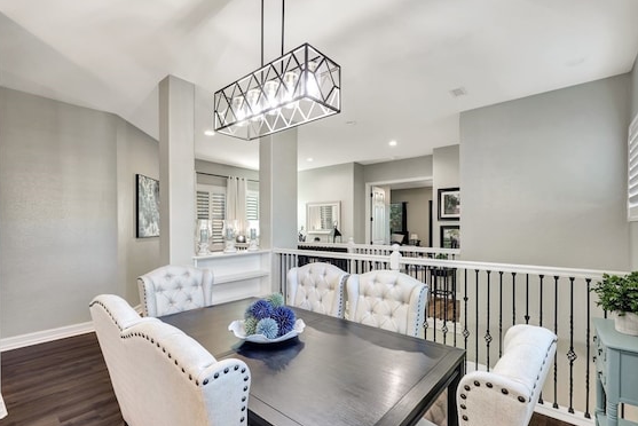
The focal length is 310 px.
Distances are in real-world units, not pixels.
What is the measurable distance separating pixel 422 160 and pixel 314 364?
6250 mm

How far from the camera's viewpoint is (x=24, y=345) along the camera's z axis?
3.41 meters

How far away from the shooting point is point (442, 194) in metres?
5.93

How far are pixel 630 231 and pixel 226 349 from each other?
385cm

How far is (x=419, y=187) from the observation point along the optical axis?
10700 millimetres

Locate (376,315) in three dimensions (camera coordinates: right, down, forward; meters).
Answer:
(0.39, 0.71, 2.09)

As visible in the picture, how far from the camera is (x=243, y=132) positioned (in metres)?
5.23

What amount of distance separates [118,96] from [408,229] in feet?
31.4

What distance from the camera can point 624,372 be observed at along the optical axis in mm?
1427

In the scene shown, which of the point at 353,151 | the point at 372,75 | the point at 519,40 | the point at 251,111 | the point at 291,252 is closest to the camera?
the point at 251,111

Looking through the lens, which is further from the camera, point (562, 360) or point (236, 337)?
point (562, 360)

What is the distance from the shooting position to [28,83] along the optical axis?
3.31 meters

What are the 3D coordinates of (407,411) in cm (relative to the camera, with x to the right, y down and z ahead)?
(31, 70, 105)

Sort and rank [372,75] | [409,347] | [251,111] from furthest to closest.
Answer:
[372,75], [251,111], [409,347]

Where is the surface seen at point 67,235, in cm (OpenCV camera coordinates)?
(-312, 28, 380)

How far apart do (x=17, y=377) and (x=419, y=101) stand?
16.2 feet

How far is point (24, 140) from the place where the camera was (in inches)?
139

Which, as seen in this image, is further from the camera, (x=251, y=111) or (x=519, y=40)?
(x=519, y=40)

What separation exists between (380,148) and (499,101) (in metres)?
2.42

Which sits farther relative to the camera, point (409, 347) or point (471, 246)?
point (471, 246)

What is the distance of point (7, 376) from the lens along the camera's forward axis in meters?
2.74

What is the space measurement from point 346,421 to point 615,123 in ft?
13.0

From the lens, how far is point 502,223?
3.81 metres
